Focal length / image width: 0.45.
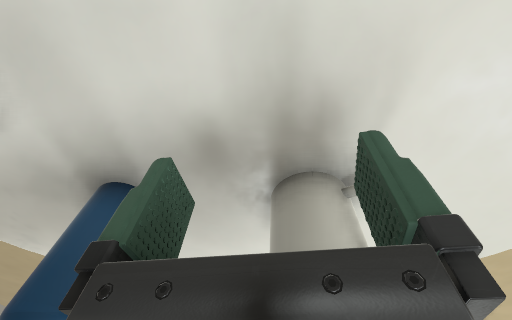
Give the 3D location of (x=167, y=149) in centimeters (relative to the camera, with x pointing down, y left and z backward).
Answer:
(-1.0, 8.7, -23.5)

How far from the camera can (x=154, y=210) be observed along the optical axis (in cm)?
10.6

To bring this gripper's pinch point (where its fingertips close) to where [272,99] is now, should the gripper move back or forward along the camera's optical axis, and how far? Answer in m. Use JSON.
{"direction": "forward", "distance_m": 0.066}

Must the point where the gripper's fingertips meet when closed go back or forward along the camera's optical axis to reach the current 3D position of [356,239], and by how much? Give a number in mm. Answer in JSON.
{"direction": "forward", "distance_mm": 58}

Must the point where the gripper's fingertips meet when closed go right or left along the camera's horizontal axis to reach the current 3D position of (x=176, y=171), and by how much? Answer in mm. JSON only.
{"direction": "left", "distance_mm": 48}

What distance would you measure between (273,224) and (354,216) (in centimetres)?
7.4

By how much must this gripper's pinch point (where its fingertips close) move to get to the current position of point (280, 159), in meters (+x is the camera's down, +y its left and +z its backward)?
(-0.007, -0.019, -0.105)

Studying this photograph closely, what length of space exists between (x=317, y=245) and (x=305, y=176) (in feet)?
0.253

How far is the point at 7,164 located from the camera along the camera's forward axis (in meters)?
0.258

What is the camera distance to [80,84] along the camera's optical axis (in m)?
0.196

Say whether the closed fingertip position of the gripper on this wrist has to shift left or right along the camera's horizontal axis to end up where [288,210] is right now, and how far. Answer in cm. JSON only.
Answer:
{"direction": "right", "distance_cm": 2.4}

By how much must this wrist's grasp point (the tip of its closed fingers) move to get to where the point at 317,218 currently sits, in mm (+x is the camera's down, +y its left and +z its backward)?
(42, -46, -67)

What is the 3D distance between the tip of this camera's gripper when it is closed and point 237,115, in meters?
0.091

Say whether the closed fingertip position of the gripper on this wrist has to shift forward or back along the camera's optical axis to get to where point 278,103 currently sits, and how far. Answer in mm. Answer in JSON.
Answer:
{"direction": "forward", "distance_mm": 67}

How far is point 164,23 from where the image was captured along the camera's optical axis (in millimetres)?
165

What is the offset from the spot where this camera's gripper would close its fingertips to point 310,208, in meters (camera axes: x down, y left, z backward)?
(0.035, -0.042, -0.076)

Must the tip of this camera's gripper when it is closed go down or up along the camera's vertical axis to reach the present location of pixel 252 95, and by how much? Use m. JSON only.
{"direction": "up", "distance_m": 0.060}

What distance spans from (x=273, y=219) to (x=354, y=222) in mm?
73

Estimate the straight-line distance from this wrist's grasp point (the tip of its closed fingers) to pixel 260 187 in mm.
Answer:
133

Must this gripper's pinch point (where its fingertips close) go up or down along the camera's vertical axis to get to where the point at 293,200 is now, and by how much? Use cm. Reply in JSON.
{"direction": "down", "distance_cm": 3.1}
